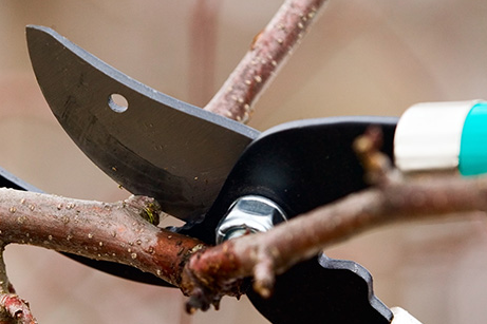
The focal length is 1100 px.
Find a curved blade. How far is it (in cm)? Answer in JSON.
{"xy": [136, 127], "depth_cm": 31.1}
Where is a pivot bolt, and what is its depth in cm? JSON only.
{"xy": [248, 217], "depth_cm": 29.5}
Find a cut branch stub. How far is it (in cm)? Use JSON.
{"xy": [0, 309], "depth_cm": 31.2}
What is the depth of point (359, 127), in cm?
28.4
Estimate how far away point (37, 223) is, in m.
0.319
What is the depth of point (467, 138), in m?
0.277
